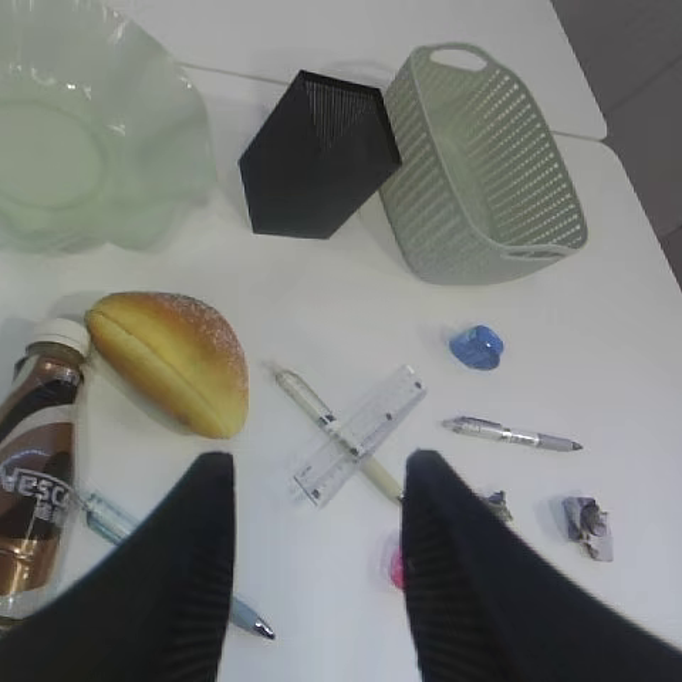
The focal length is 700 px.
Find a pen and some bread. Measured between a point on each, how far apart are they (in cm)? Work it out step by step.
Pen: pixel (463, 425), depth ≈ 56.3 cm
Bread: pixel (169, 344), depth ≈ 40.7 cm
Gap in the image plane ≈ 21.8 cm
Depth gap = 56.3 − 40.7 = 15.6 cm
Distance = √(gap in the image plane² + depth gap²) = √(21.8² + 15.6²) = 26.8 cm
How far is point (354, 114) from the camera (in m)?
0.53
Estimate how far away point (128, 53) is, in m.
0.51
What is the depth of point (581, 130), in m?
0.88
